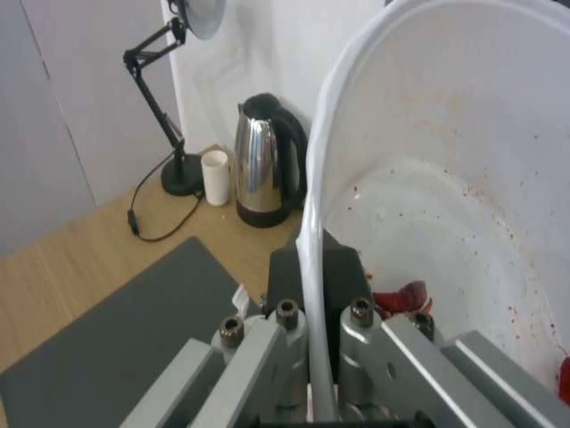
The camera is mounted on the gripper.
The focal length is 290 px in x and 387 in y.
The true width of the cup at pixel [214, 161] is 3 inches.
